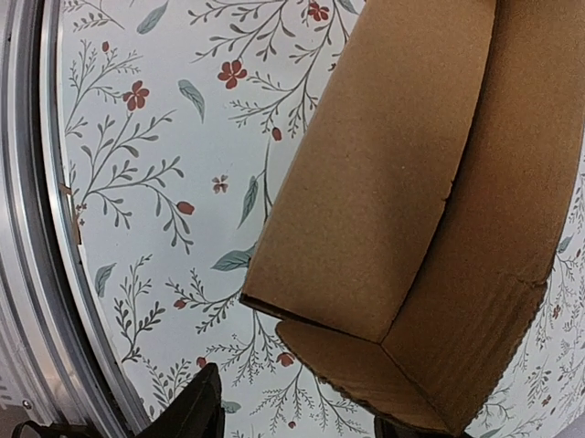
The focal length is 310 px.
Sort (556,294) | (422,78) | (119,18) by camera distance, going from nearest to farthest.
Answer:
(422,78) < (119,18) < (556,294)

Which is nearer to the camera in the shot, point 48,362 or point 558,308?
point 48,362

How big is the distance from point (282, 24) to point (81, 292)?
9.38 inches

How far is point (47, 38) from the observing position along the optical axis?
0.522 feet

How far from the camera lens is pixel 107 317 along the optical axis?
179 millimetres

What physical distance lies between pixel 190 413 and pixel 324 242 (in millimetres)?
61

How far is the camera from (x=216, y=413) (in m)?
0.084

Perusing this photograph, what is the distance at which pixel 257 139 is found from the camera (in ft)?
0.596

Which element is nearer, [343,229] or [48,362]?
[343,229]

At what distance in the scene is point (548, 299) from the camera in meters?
0.221

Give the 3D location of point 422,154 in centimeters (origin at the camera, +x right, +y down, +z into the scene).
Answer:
(4.0, -1.9, 8.9)

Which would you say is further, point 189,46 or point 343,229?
point 189,46

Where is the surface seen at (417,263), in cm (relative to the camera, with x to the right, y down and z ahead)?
(3.8, 1.4, 9.1)

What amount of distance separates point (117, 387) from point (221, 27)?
0.280 metres

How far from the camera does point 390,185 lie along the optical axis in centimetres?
9.1

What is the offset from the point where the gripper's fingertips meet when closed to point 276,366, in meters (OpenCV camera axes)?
(-0.013, 0.048, 0.101)

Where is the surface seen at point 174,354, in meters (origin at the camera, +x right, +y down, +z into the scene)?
(-0.081, 0.093, 0.186)

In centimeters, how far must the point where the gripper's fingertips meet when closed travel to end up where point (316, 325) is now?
2.0

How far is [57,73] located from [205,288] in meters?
0.193

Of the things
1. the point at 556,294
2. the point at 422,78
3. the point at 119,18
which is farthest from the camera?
the point at 556,294

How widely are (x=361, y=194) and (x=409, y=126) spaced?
0.088 feet

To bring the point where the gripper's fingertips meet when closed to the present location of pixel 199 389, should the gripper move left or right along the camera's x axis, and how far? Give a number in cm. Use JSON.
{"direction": "left", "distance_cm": 2.7}

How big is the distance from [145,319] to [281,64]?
186 mm

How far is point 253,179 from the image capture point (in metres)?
0.183

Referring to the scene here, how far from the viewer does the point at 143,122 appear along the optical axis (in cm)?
17.3

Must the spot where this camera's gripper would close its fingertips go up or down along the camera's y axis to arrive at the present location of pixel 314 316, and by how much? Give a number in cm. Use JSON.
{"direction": "up", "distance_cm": 2.2}

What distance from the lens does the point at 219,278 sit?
0.186m
